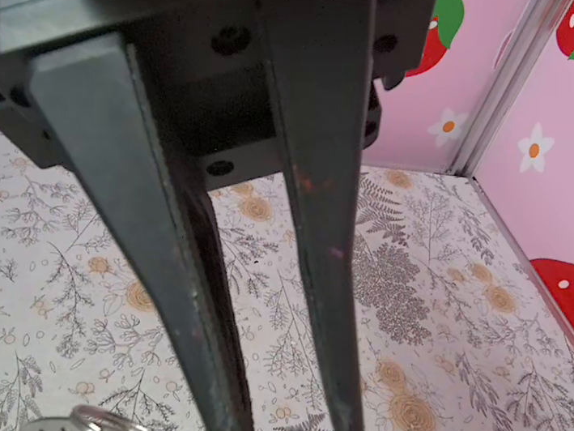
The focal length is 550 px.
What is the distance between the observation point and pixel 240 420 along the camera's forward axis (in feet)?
0.313

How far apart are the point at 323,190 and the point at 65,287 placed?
1.467 ft

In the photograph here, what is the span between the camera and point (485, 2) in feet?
2.408

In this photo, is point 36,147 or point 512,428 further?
point 512,428

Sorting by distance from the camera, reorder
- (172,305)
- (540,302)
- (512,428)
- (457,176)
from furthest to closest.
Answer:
(457,176), (540,302), (512,428), (172,305)

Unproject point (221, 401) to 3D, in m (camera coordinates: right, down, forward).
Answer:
(-0.012, 0.031, 0.094)

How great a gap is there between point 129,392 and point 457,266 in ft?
1.362

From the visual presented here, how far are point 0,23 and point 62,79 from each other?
0.67 inches

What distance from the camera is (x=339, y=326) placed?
9.7cm

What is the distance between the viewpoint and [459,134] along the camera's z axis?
0.854 meters

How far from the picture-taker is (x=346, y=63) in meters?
0.099

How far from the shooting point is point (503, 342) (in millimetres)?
587

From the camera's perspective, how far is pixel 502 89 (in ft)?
2.597

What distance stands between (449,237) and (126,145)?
0.652 m

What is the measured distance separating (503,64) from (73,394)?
2.226 ft

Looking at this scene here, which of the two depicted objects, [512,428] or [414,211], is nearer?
[512,428]

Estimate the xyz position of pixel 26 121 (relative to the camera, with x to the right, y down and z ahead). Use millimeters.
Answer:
(-56, -18, 118)

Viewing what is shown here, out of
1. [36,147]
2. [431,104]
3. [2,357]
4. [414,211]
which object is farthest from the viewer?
[431,104]

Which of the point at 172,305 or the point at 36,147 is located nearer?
the point at 172,305

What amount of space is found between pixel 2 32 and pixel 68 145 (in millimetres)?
24

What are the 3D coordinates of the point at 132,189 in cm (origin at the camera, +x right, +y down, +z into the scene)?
(-2.7, -0.4, 9.6)

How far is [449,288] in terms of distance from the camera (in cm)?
62.7

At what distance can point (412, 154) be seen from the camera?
86.1cm
